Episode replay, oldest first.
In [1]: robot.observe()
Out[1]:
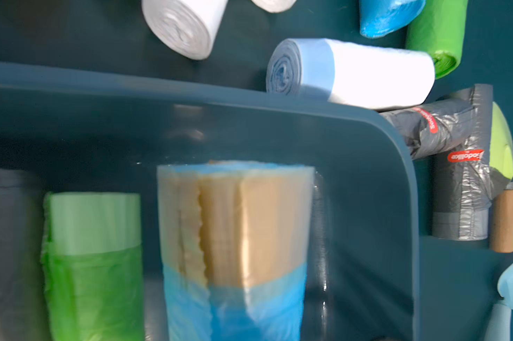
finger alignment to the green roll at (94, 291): 64 mm left and 7 mm up.
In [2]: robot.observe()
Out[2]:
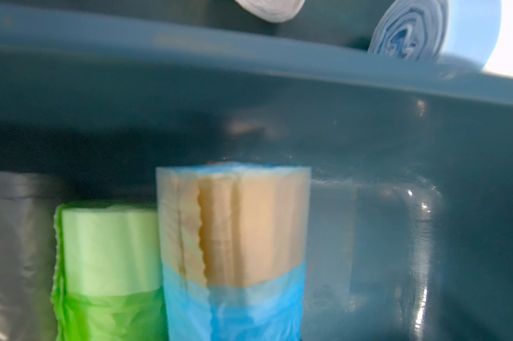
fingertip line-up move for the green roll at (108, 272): 39 mm left and 38 mm up.
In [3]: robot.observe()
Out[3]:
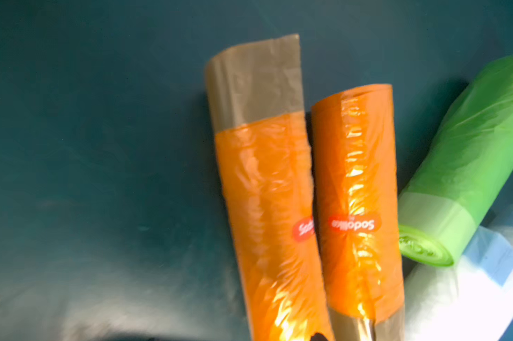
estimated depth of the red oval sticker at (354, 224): 122 mm.
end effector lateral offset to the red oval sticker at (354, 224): 63 mm right.
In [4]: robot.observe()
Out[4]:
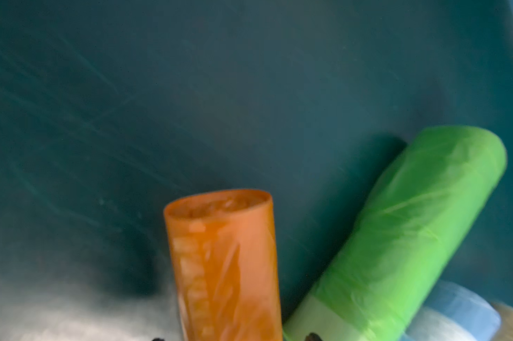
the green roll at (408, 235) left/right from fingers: 85 mm right.
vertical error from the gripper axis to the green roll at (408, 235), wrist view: 25 mm up.
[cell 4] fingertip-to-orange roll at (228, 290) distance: 36 mm.
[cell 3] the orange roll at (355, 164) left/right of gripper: Right.
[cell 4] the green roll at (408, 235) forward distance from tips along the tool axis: 32 mm.
